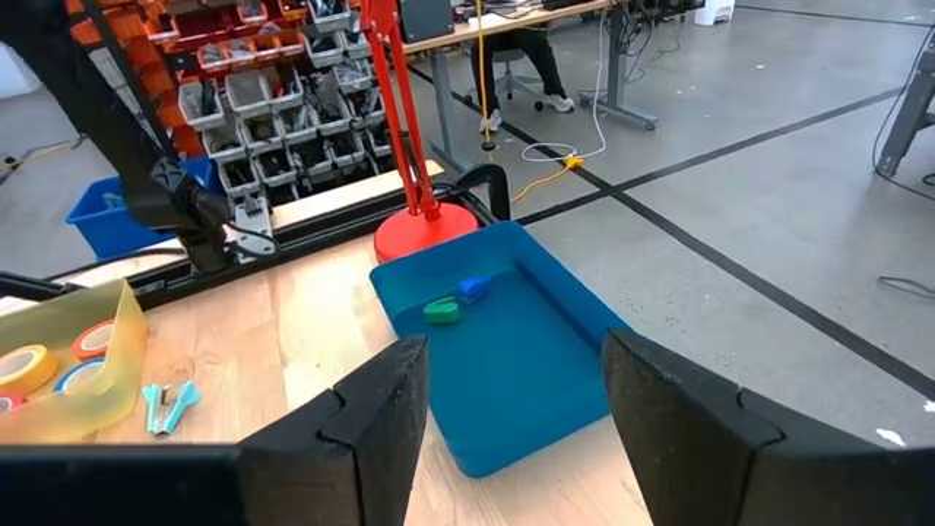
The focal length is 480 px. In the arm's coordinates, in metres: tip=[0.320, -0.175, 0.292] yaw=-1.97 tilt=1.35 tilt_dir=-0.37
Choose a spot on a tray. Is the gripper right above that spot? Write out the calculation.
Tray: pixel (517, 393)
Going straight down, the gripper lands: below the picture
Offset right in the picture ≈ 0.000 m
Offset up in the picture ≈ 0.230 m
Picture right, in the arm's axes = (cos(yaw), sin(yaw)) = (cos(-1.97), sin(-1.97)) = (-0.389, -0.921)
Picture up, in the arm's axes = (-sin(yaw), cos(yaw)) = (0.921, -0.389)
Move = offset right × picture right + offset up × picture up = 0.000 × (-0.389, -0.921) + 0.230 × (0.921, -0.389) = (0.212, -0.089) m
Target = tip + move = (0.320, -0.175) + (0.212, -0.089) = (0.532, -0.264) m
Distance to move = √(0.212² + (-0.089)²) = 0.230 m
Lined up (within 0.02 m)? 0.230 ≥ 0.02, so no
